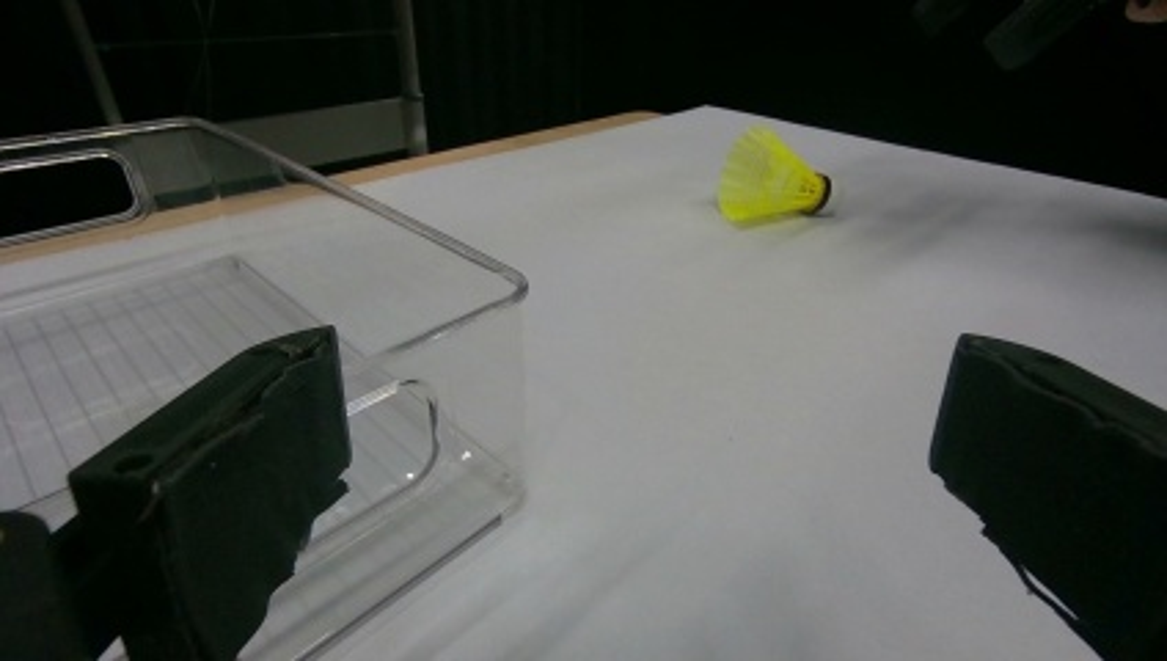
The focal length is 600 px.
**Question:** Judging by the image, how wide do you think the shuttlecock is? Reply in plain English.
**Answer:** Somewhere near 73 mm.

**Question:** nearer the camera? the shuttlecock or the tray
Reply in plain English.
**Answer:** That's the tray.

